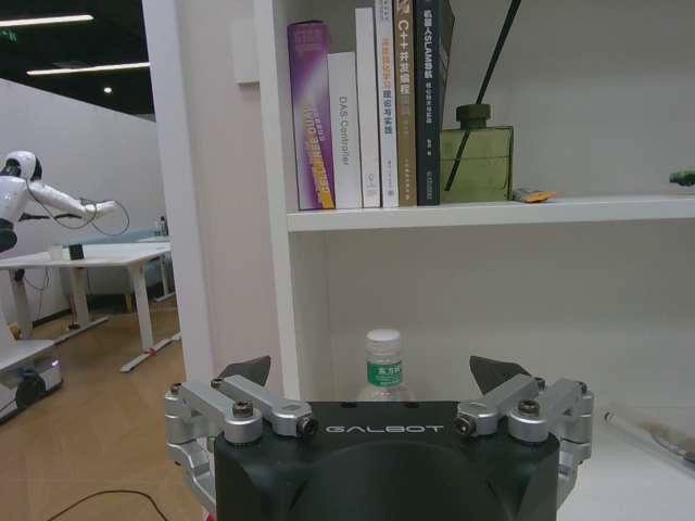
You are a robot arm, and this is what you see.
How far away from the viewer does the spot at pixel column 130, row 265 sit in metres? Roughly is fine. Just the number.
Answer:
2.8
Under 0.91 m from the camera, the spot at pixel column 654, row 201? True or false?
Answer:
True.
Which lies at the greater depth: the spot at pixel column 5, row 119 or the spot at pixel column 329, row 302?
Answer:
spot at pixel column 5, row 119
